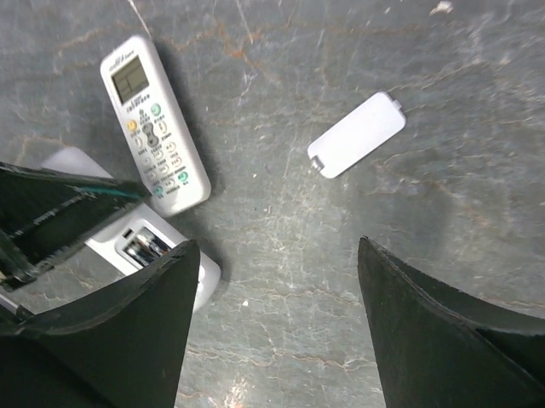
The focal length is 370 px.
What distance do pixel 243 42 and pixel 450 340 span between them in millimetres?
243

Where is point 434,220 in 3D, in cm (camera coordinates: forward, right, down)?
(22.1, 9.9, 1.0)

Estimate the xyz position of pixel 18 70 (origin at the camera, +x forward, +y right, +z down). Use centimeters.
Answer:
(35.3, -24.2, -12.8)

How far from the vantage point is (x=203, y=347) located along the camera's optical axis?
298 mm

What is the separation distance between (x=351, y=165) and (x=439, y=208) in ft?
0.195

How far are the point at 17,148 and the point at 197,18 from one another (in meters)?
0.231

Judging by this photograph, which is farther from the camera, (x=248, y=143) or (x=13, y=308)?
(x=13, y=308)

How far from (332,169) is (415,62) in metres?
0.080

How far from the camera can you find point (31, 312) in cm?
38.1

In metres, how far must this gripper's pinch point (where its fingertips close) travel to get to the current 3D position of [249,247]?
0.125

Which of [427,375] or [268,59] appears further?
[268,59]

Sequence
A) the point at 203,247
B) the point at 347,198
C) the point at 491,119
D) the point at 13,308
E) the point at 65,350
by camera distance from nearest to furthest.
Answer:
the point at 65,350
the point at 491,119
the point at 347,198
the point at 203,247
the point at 13,308

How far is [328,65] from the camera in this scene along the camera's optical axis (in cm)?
23.7

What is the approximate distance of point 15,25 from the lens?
34.8cm

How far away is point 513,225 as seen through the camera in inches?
8.06

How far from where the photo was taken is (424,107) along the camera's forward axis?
8.55 inches

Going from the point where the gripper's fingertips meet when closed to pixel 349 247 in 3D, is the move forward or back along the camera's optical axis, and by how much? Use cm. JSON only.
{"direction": "forward", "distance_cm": 9.4}

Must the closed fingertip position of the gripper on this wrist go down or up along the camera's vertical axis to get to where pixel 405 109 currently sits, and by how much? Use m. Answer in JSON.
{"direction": "up", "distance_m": 0.075}

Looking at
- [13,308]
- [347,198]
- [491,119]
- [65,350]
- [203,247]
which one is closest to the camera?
[65,350]

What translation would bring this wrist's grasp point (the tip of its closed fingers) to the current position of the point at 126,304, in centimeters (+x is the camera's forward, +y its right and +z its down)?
(-6.6, -3.5, 0.5)

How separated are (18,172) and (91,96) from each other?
0.129 metres

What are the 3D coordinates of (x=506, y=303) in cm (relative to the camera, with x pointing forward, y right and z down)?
(21.0, 13.6, 5.8)

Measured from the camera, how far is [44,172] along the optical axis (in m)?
0.226

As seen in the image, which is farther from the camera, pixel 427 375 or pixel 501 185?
pixel 501 185

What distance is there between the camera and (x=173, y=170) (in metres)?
0.267

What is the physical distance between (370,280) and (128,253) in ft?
0.592

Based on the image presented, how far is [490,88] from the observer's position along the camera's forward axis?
7.98 inches
